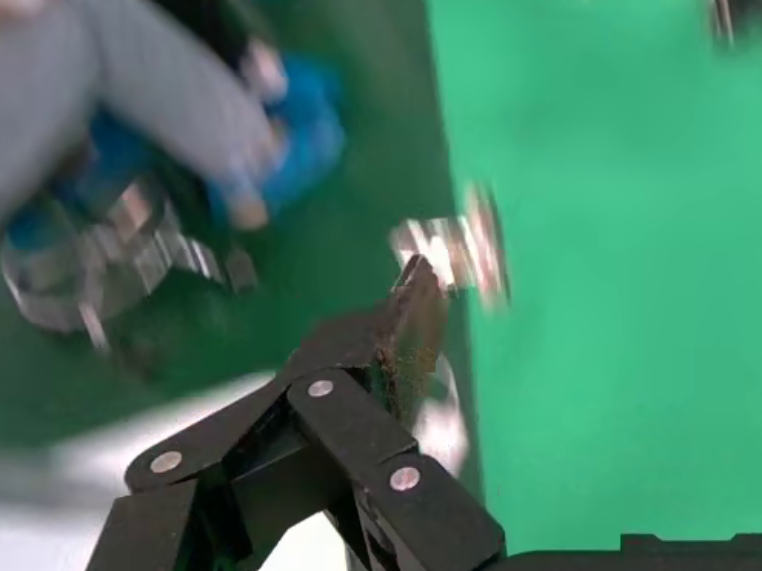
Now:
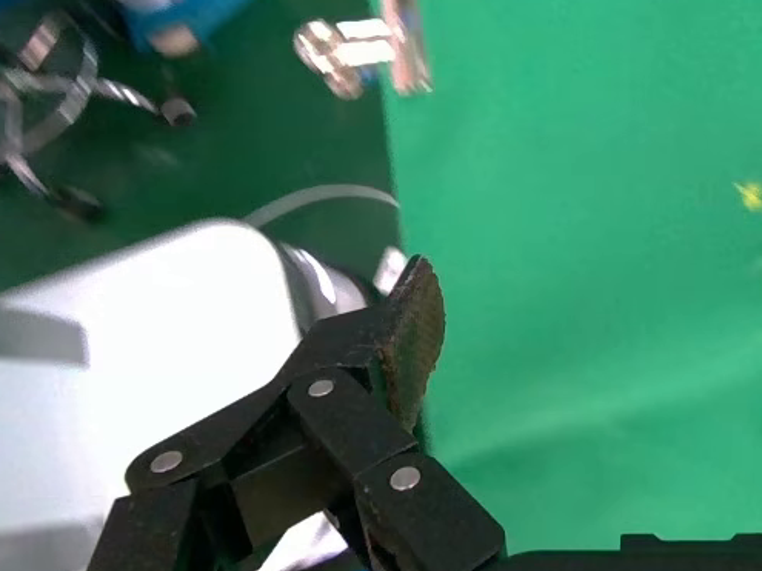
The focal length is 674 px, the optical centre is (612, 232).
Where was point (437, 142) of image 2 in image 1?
[509, 356]
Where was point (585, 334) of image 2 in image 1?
hidden
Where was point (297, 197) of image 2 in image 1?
hidden
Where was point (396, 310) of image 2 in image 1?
on the gripper
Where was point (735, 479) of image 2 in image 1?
out of view
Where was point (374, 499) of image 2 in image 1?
on the gripper
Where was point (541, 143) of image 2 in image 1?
[601, 358]
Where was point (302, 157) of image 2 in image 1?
hidden
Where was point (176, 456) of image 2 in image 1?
on the gripper
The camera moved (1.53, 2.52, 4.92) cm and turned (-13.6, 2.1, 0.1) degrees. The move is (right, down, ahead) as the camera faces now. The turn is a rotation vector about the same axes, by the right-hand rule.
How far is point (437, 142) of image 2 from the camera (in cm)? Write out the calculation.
Match in image 1: (509, 356)
Lens distortion: small
Without the rotation = (509, 356) rotated by (13.6, -2.1, -0.1) degrees = (485, 195)
Shift in y = 195 − 142 = 53 px
Pixels from centre = 195 − 232 = -37 px
Depth = (focal length × move down − pixels from centre × move ahead) / shift = (674 × 2.52 − (-37) × 4.92) / 53 = (1698.48 − (-182.04)) / 53 = 1880.52 / 53 = 35.5 cm
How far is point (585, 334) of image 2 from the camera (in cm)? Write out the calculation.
Match in image 1: hidden, so can't triangulate
Estimated depth ≈ 31.4 cm
